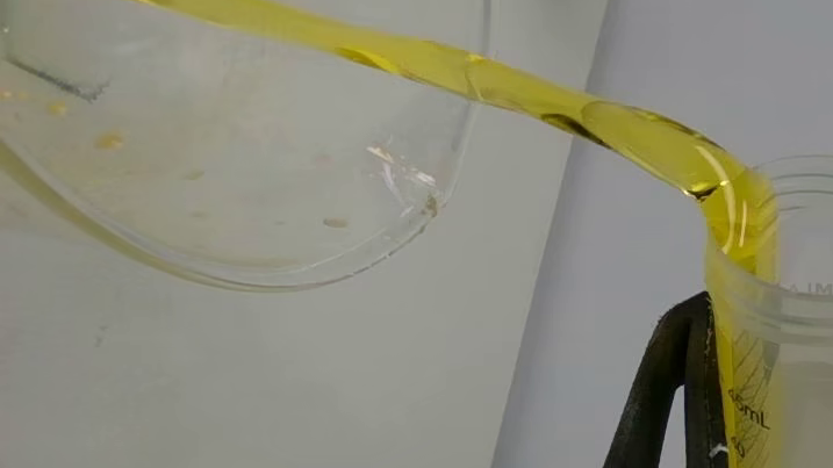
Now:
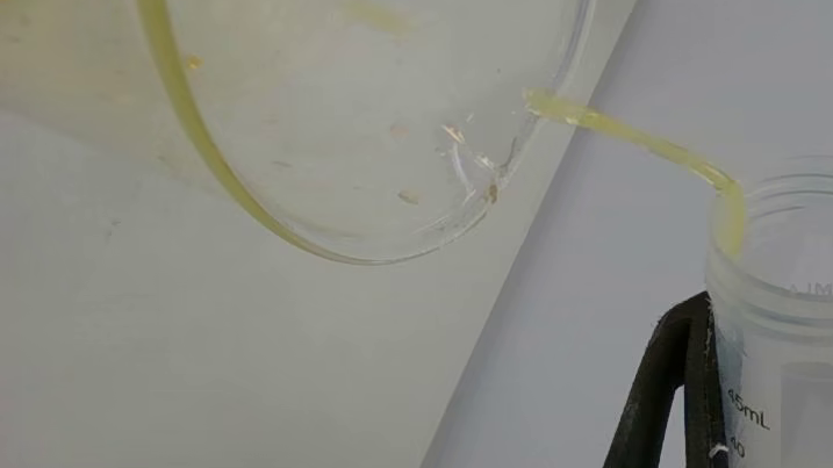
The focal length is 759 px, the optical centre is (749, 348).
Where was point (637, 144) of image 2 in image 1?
[630, 163]
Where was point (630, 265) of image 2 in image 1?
[646, 284]
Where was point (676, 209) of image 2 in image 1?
[682, 219]
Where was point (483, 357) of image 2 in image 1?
[519, 404]
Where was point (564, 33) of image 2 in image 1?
[534, 66]
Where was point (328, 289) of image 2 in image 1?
[341, 361]
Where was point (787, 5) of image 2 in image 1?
out of view
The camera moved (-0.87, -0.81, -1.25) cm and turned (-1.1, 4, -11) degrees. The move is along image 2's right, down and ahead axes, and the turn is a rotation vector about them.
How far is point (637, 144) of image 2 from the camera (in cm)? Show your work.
Match in image 1: (630, 163)
Lens distortion: small
Without the rotation = (630, 163) rotated by (1.1, -4, 11) degrees = (614, 120)
Disparity in y = 120 - 144 = -24 px
Pixels from centre = 120 - 348 = -228 px
Depth = (focal length * move down - pixels from centre * move ahead) / disparity = (759 * (-0.81) - (-228) * (-1.25)) / (-24) = (-614.79 - 285) / (-24) = -899.79 / (-24) = 37.5 cm
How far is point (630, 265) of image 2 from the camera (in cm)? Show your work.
Match in image 1: (646, 284)
Lens distortion: small
Without the rotation = (646, 284) rotated by (1.1, -4, 11) degrees = (607, 245)
Disparity in x = 607 - 630 = -23 px
Pixels from centre = 607 - 749 = -142 px
Depth = (focal length * move right - pixels from centre * move ahead) / disparity = (759 * (-0.87) - (-142) * (-1.25)) / (-23) = (-660.33 - 177.5) / (-23) = -837.83 / (-23) = 36.4 cm
